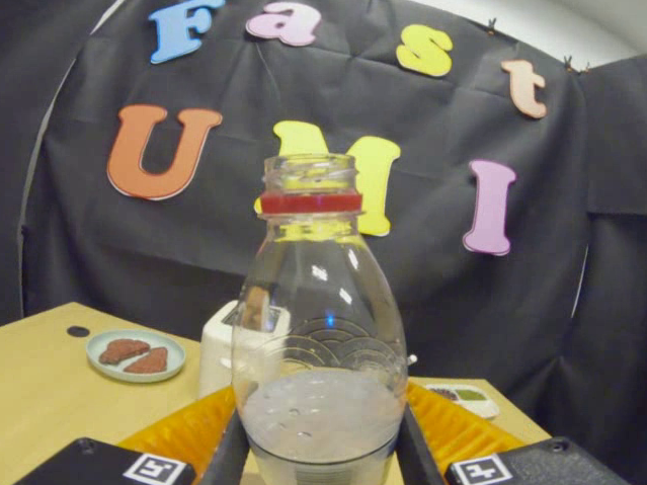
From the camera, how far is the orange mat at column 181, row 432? 0.088 m
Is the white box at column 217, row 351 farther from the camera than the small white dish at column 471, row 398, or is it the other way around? The small white dish
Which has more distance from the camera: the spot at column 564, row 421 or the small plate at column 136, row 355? The spot at column 564, row 421
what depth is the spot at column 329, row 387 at 0.089 m
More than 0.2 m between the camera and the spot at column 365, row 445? No
